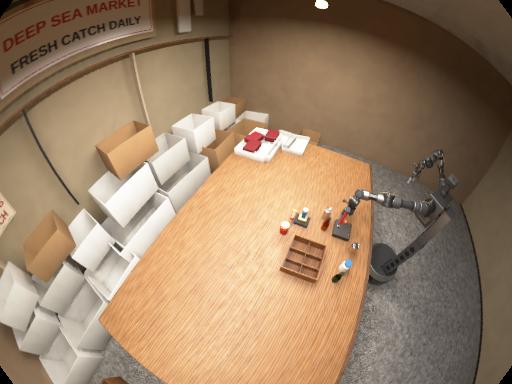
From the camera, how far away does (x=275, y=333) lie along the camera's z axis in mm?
897

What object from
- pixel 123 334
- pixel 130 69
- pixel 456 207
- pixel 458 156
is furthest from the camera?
pixel 456 207

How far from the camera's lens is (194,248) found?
128.2cm

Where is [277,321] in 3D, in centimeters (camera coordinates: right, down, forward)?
(13.2, 79.6, 95.1)

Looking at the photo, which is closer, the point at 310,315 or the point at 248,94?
the point at 310,315

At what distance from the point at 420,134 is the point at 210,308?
14.454 ft

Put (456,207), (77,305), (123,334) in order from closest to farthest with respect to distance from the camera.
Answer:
(123,334) < (77,305) < (456,207)

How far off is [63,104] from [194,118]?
2120 millimetres

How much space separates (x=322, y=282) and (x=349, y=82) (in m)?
3.386

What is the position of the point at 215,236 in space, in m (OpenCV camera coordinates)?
(-0.306, 0.336, 1.361)

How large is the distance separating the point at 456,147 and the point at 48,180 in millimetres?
6687

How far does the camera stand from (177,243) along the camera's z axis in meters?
1.299

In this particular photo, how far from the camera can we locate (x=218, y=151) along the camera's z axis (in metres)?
2.757

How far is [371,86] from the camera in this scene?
102.36 inches

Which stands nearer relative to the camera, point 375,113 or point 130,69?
point 130,69

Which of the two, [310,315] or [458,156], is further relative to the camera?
[458,156]

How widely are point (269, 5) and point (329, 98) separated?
224.2 cm

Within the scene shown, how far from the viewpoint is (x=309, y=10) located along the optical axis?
207.8 centimetres

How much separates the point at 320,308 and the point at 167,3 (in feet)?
12.642

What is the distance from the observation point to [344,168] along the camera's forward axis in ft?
6.460

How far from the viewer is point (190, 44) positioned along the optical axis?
2.290 meters

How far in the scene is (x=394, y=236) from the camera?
7.585 feet

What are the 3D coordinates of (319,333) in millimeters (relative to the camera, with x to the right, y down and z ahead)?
(396, 882, 881)
